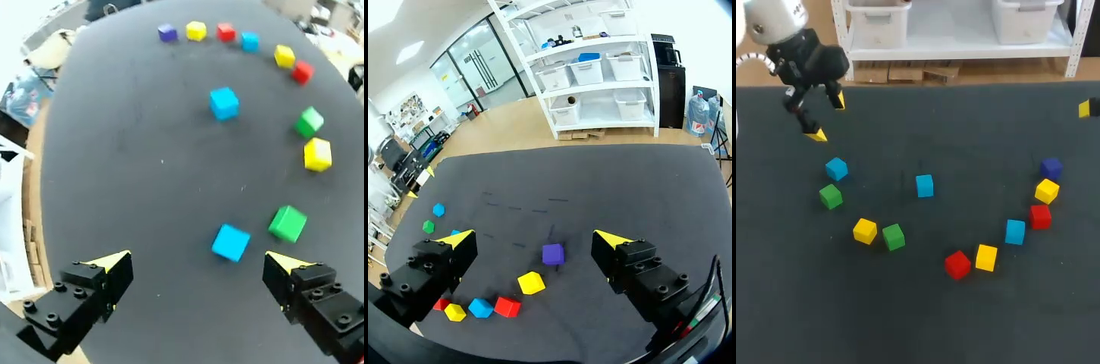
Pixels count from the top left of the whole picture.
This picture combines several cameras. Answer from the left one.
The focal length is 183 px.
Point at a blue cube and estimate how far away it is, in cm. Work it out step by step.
Location: (231, 242)
Opposite edges: (223, 257), (237, 228)
Span in the image = √((237 − 223)² + (257 − 228)²) = 32 px
Actual span ≈ 3.3 cm
Distance from the camera = focal length × actual span / span in the image = 183 × 3.3 / 32 = 18.9 cm
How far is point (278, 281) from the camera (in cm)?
8.1
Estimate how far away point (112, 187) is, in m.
0.234
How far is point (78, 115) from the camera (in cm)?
27.0
